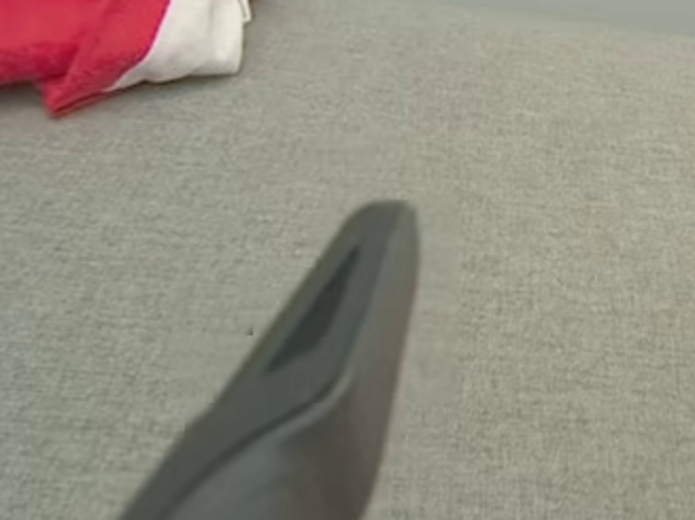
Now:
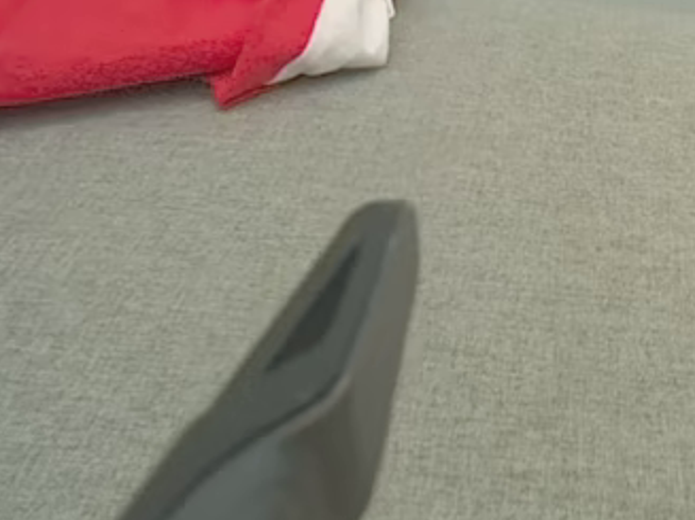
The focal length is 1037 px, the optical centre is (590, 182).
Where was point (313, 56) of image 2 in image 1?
[157, 61]
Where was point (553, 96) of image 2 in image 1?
[416, 107]
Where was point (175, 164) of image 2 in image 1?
out of view
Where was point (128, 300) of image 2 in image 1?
out of view
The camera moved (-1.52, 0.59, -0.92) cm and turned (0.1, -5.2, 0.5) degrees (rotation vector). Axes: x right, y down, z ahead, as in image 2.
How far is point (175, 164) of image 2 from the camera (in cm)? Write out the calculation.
In image 1: out of view, so can't triangulate
Depth by eye ~ 32.5 cm
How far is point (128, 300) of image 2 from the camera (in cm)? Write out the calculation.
In image 1: out of view, so can't triangulate
Depth by eye ~ 27.2 cm
